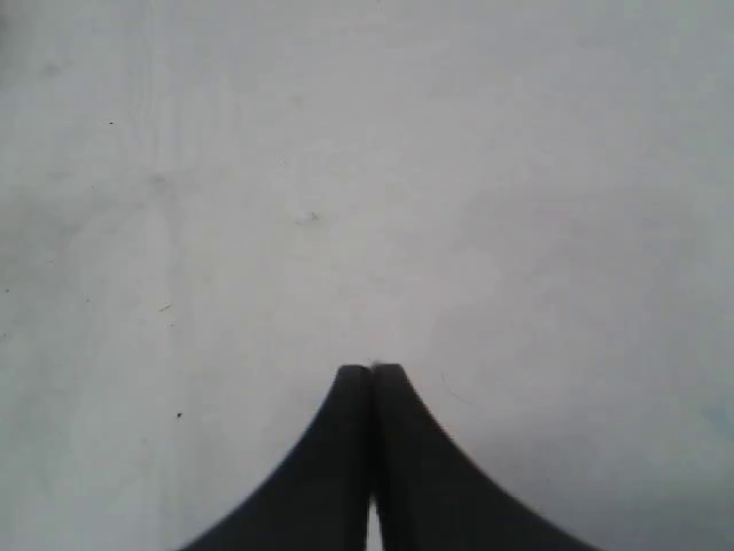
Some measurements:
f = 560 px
1. Is pixel x=301, y=381 or is pixel x=209, y=240 the farther one from the camera? Return JSON.
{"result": "pixel x=209, y=240"}
2. What distance is pixel x=694, y=317 from the camera at, in cm? Roughly is fine. Return JSON.
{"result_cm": 19}
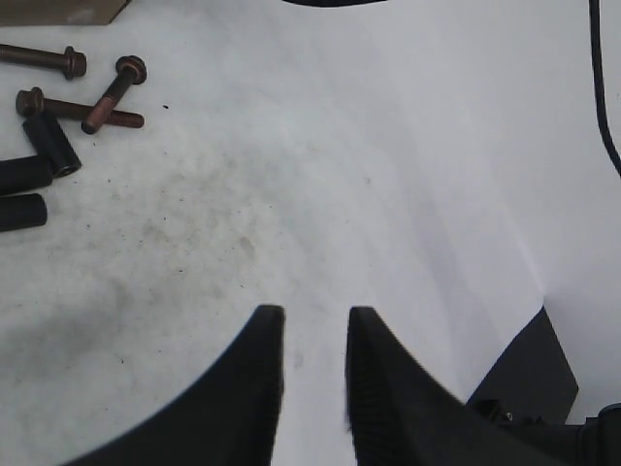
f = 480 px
3. Is pixel x=59, y=49 or is pixel x=127, y=446 the farther one from the camera? Return JSON.
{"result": "pixel x=59, y=49"}
4. What distance is pixel x=434, y=351 from the camera at, in cm? Roughly is fine. Return JSON.
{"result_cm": 48}
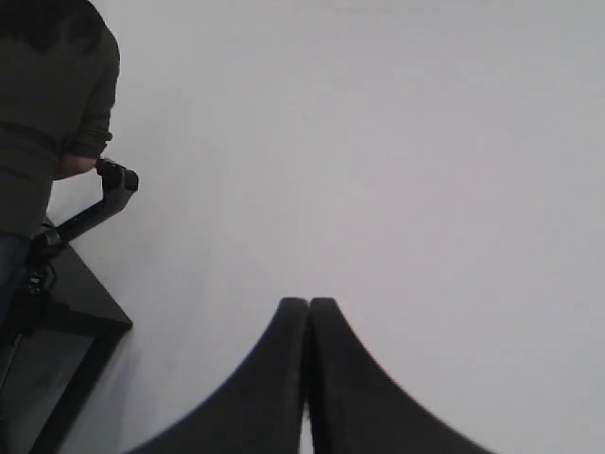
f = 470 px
5. Is pixel x=180, y=33 or is pixel x=460, y=70 the farther one from the camera? Return JSON.
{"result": "pixel x=180, y=33"}
6. What distance is pixel x=395, y=43 from the camera at, in cm? Roughly is fine. Return JSON.
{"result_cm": 116}
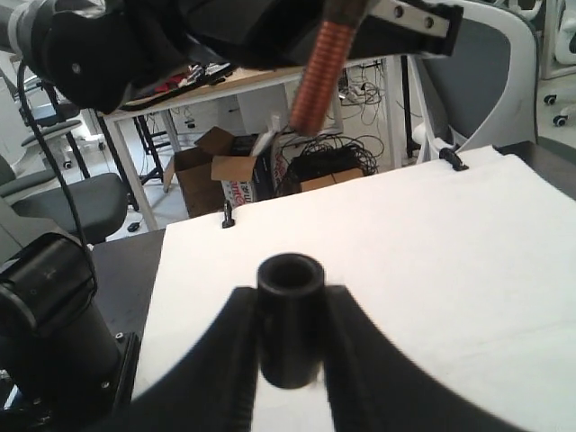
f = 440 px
7. Is pixel x=182, y=271 or is pixel x=404, y=84 the farther one from the camera? Return JSON.
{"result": "pixel x=404, y=84"}
8. What distance is pixel x=381, y=117 from the camera at, in cm? Roughly is fine. Return JSON.
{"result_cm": 319}
